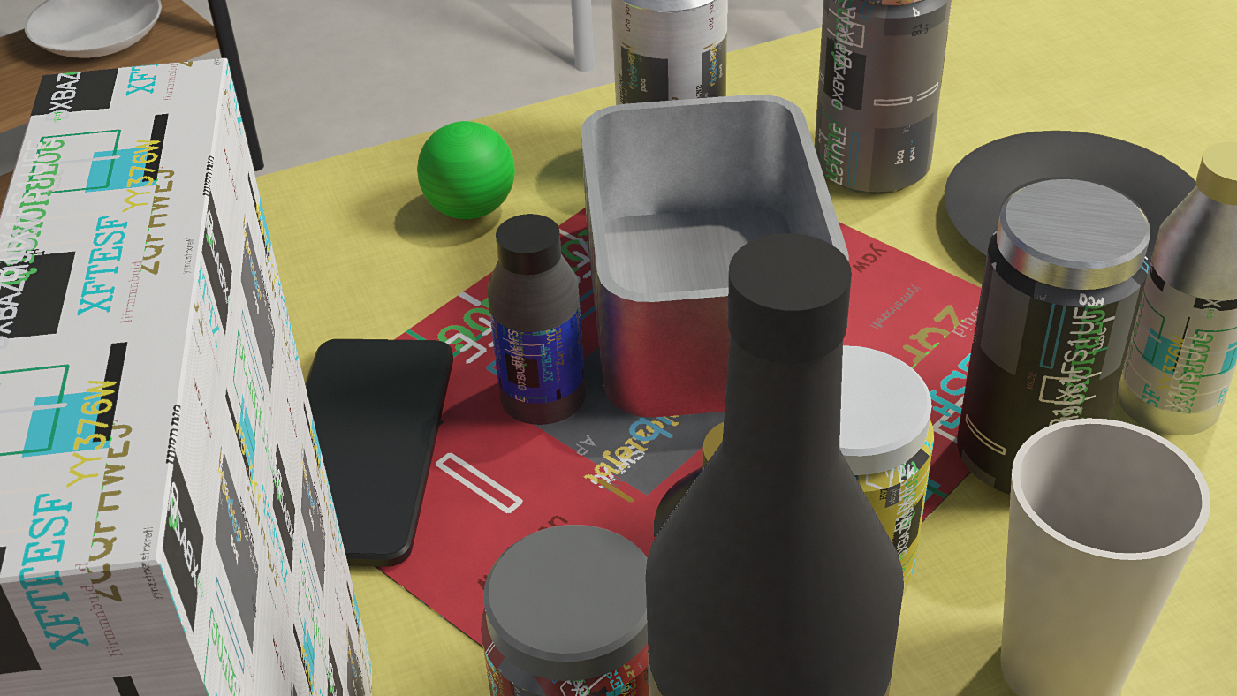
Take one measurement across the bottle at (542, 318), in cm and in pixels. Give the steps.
Physical size ≈ 4.3 cm
Edges: (491, 324), (580, 314)
Size in the image = √((580 − 491)² + (324 − 314)²) = 90 px
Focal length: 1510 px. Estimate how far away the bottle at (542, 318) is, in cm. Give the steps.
Depth = focal length × physical size / size in the image = 1510 × 4.3 / 90 = 72.1 cm
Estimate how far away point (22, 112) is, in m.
1.77
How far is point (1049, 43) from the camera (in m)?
1.01
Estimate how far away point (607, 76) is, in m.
2.16
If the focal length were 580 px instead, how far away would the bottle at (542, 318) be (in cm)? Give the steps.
Depth = focal length × physical size / size in the image = 580 × 4.3 / 90 = 27.7 cm
